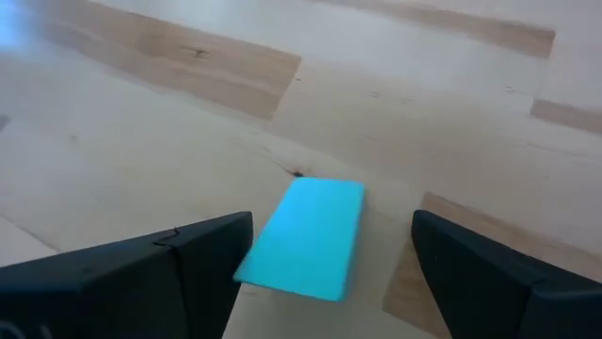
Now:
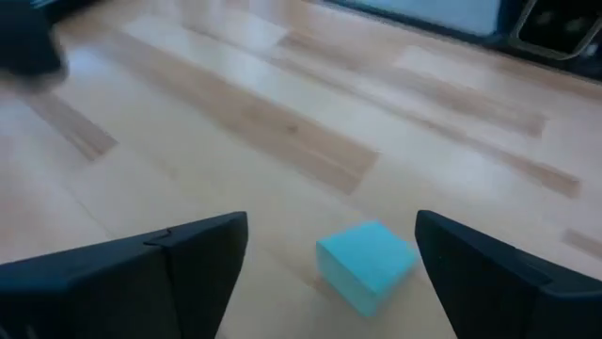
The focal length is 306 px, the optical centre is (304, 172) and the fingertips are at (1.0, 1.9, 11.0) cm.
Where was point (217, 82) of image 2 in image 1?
[104, 11]
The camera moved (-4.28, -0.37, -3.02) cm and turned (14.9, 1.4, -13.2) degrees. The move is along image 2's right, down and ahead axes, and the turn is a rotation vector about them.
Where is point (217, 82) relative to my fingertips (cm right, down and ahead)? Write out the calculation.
Match in image 1: (104, 11)
Lens distortion: small
Corrected for the turn = (104, 11) rotated by (-14.9, -1.4, 13.2) degrees = (145, 63)
Disparity in x = 145 - 217 = -72 px
Pixels from centre = 145 - 304 = -159 px
Depth = (focal length · move right - pixels from centre · move ahead) / disparity = (306 · (-4.28) - (-159) · (-3.02)) / (-72) = (-1309.68 - 480.18) / (-72) = -1789.86 / (-72) = 24.9 cm
Right of the camera = (x - centre x) · depth / focal length = (217 - 304) · 24.9 / 306 = -7.1 cm
Down from the camera = (y - centre y) · depth / focal length = (82 - 172) · 24.9 / 306 = -7.3 cm
From the fingertips = (right, down, depth) - fingertips = (-7.1, -7.3, 24.9) - (1.0, 1.9, 11.0) = (-8.1, -9.2, 13.9) cm
Between the fingers? no
